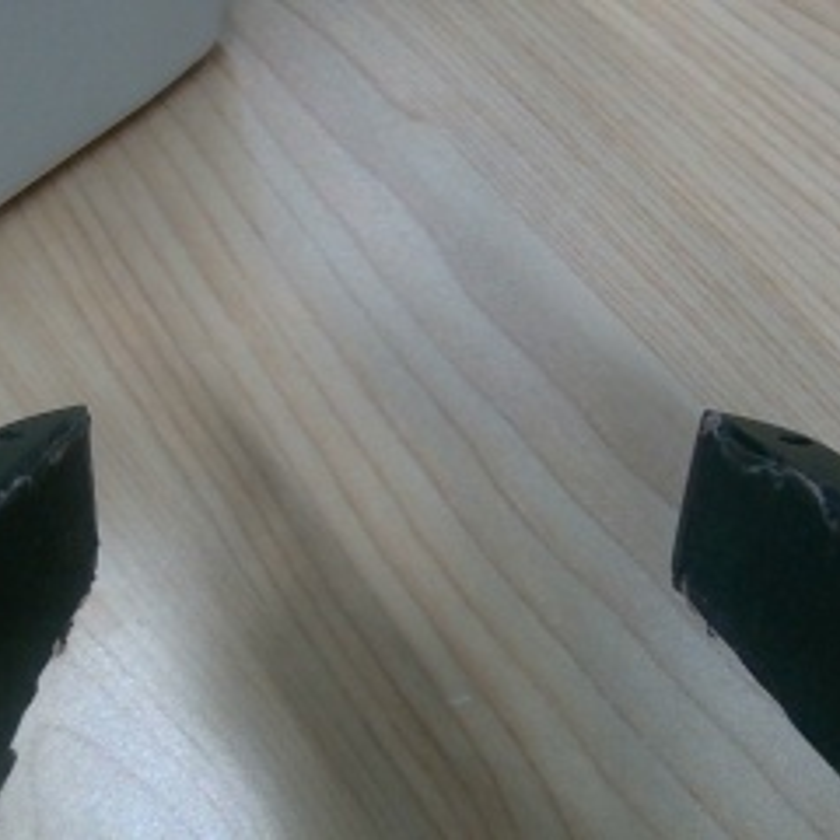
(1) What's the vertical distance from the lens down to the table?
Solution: It's 5.5 inches up.
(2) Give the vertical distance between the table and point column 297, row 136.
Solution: Its height is 0.0 inches.
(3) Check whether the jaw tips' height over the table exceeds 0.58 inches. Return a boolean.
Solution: True
